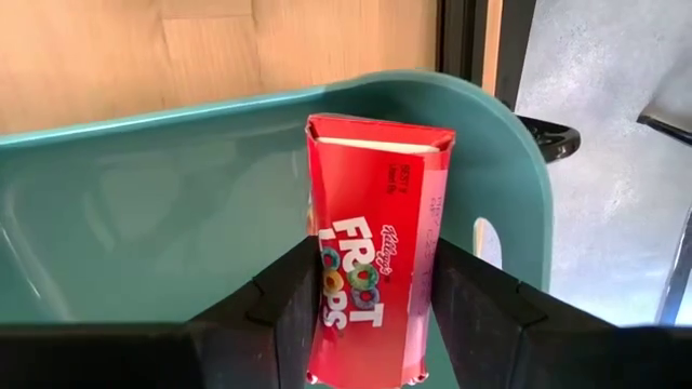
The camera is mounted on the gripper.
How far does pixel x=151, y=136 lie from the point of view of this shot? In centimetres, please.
Somewhere near 19 cm.
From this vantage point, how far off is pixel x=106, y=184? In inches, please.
That's 8 in.
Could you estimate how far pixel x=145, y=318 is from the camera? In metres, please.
0.23 m or so.
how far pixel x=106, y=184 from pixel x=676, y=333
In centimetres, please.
Roughly 24 cm in a straight line.
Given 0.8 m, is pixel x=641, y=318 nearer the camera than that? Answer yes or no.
No.
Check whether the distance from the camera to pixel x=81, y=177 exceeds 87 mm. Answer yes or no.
Yes.
